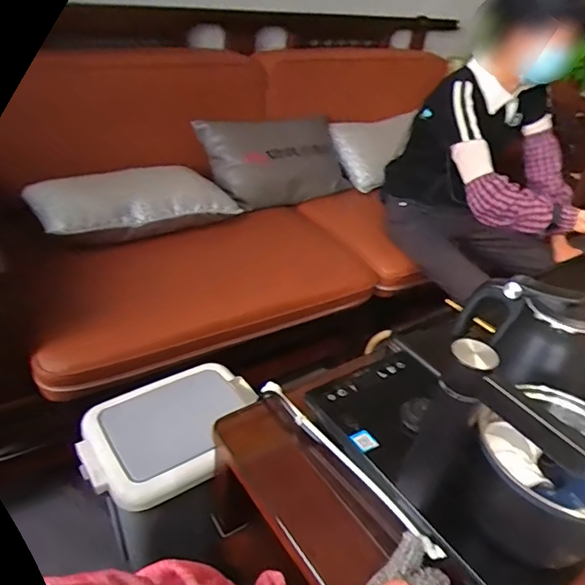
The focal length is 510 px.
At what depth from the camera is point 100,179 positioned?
1.185 metres

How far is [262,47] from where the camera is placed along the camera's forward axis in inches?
63.60

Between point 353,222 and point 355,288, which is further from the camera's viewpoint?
point 353,222

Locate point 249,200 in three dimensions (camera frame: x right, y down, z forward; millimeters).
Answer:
(-123, -259, 1434)

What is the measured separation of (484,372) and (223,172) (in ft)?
3.411

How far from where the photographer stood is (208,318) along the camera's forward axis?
3.542ft

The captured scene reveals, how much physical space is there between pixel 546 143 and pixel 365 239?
54.6 cm

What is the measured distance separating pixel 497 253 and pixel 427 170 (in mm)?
302

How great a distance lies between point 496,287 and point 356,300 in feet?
2.127

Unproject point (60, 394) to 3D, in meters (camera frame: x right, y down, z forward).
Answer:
(-0.439, 0.192, 0.959)

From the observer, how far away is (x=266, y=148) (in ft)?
4.858

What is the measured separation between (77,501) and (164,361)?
39.0 centimetres

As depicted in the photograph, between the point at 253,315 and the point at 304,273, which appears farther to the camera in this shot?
the point at 304,273

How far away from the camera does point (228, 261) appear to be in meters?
1.238

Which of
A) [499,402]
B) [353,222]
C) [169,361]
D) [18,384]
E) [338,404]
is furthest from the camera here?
[353,222]

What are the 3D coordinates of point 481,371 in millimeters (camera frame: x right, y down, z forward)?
(183, 76, 493)

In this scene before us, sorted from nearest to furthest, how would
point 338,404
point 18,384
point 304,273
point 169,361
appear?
point 338,404, point 18,384, point 169,361, point 304,273

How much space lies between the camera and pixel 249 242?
4.389 feet

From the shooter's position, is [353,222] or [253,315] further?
[353,222]

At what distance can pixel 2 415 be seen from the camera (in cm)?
95.2

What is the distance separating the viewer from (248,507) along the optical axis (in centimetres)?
84.4

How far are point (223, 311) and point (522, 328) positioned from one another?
2.061 feet

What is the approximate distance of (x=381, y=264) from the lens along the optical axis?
1.399 meters
